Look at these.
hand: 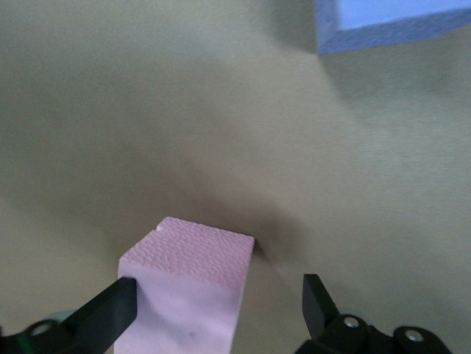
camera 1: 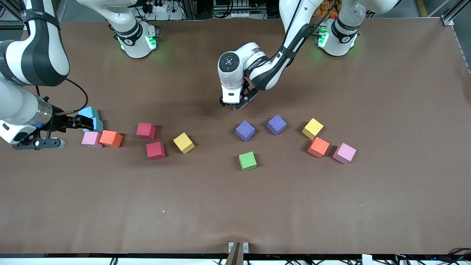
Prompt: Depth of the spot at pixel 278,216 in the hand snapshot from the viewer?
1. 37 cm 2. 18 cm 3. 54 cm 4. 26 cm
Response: 2. 18 cm

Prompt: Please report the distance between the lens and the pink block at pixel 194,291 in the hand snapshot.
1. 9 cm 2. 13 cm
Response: 2. 13 cm

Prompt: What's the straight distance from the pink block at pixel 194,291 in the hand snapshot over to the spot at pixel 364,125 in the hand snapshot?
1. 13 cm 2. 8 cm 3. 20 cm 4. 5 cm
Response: 1. 13 cm

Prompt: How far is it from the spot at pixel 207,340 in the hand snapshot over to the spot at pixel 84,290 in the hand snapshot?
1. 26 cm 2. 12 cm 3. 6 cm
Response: 2. 12 cm

